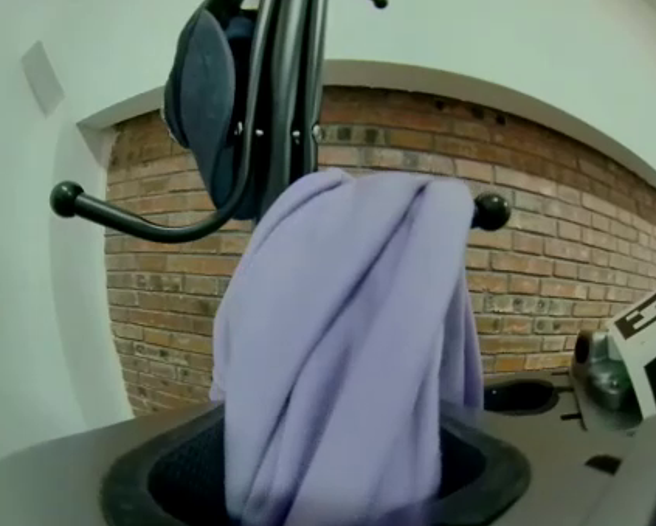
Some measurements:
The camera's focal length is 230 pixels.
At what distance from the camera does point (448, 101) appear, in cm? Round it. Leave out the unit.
54

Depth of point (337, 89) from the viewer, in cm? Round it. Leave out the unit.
55

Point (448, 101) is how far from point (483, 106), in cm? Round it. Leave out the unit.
10

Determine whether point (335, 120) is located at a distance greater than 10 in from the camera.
Yes

